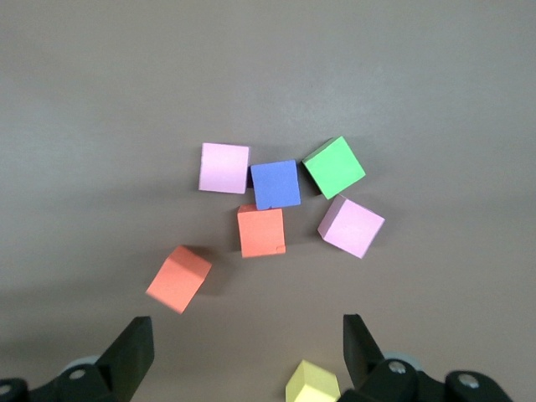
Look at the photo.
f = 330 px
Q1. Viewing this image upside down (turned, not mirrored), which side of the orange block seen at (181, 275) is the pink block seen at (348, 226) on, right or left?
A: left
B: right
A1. A

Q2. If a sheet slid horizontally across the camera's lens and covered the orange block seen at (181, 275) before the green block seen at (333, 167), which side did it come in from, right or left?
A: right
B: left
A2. B

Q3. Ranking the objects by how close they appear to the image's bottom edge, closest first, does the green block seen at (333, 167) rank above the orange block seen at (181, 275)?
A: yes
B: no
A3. B

